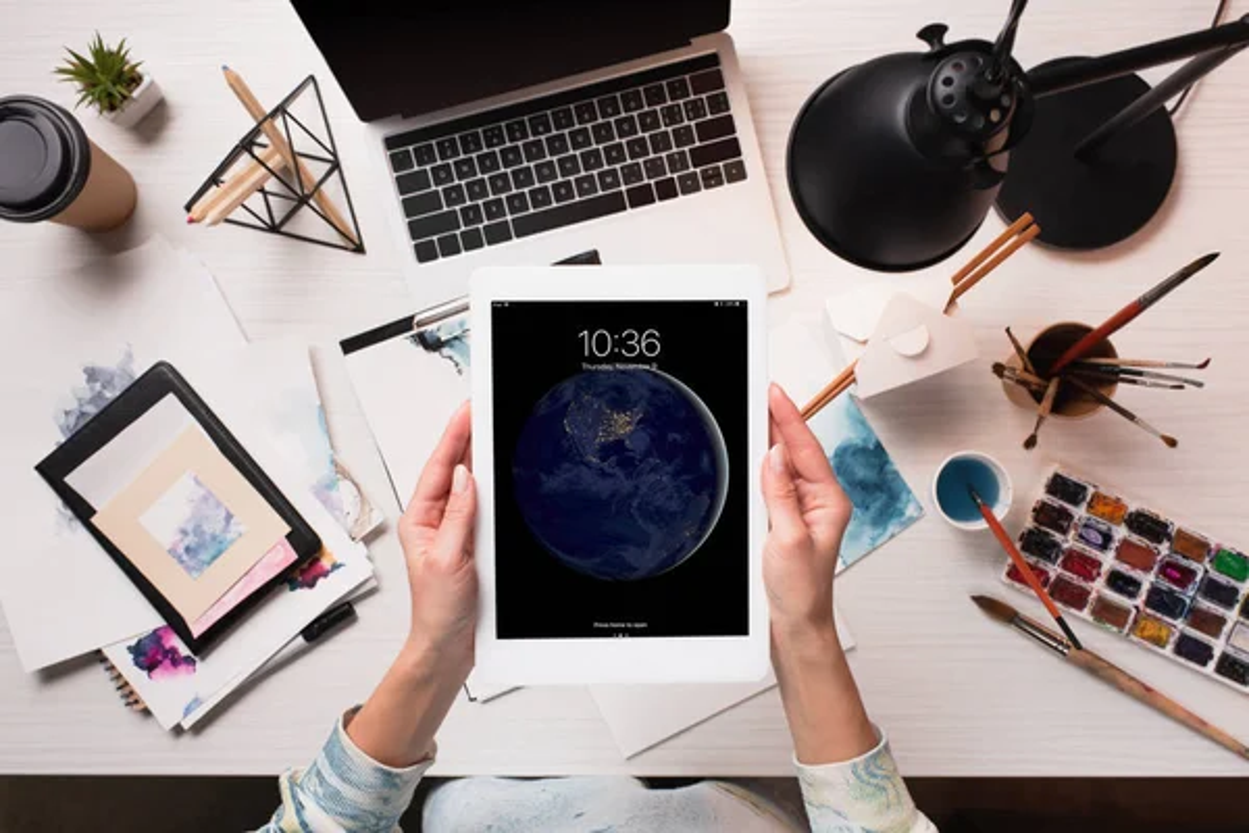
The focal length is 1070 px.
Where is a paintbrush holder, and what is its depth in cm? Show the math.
Location: (1046, 361)
Edge pixels: (1050, 417), (1073, 321)
Size in pixels = √((1073 − 1050)² + (417 − 321)²) = 99 px
Real size ≈ 7.1 cm
Depth = focal length × real size ÷ size in pixels = 1070 × 7.1 ÷ 99 = 76.7 cm
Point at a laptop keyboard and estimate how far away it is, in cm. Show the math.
Location: (565, 159)
Edge pixels: (402, 200), (731, 117)
Size in pixels = √((731 − 402)² + (200 − 117)²) = 339 px
Real size ≈ 25.0 cm
Depth = focal length × real size ÷ size in pixels = 1070 × 25.0 ÷ 339 = 78.9 cm
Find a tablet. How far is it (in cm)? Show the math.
Location: (621, 475)
Edge pixels: (617, 267), (621, 679)
Size in pixels = √((621 − 617)² + (679 − 267)²) = 412 px
Real size ≈ 26.9 cm
Depth = focal length × real size ÷ size in pixels = 1070 × 26.9 ÷ 412 = 69.9 cm
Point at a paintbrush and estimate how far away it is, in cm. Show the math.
Location: (1023, 565)
Edge pixels: (969, 484), (1079, 646)
Size in pixels = √((1079 − 969)² + (646 − 484)²) = 196 px
Real size ≈ 13.7 cm
Depth = focal length × real size ÷ size in pixels = 1070 × 13.7 ÷ 196 = 74.8 cm
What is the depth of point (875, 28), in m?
0.812
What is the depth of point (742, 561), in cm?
70.5
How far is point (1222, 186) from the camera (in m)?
0.793
